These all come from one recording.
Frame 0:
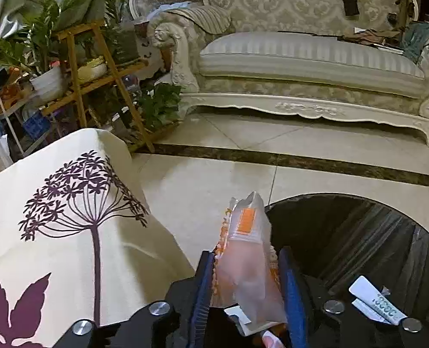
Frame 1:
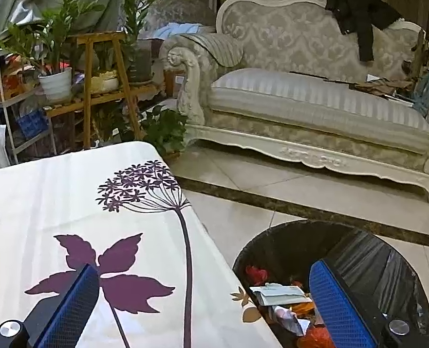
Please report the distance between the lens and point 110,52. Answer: I'd estimate 1210 mm.
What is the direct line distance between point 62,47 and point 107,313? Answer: That's roughly 1307 mm.
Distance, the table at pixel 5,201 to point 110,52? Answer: About 1065 mm, straight-line.
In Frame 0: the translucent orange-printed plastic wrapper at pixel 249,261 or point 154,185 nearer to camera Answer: That would be the translucent orange-printed plastic wrapper at pixel 249,261.
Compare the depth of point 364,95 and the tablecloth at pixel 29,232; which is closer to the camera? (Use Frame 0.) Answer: It looks like the tablecloth at pixel 29,232 is nearer.
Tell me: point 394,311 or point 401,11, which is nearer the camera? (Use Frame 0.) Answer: That would be point 394,311.
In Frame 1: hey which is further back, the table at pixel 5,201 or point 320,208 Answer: Point 320,208, I'd say.
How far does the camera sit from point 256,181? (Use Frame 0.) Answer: Close to 1143 mm.
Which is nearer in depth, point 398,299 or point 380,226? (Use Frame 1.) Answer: Point 398,299, I think.
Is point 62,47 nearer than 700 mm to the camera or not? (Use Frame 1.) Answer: no
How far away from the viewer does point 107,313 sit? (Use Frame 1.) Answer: 215 mm, roughly.
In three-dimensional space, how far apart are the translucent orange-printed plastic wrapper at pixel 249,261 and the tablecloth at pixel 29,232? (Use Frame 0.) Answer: It's about 208 mm.
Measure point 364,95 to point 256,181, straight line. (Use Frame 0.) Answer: Looks like 769 mm.
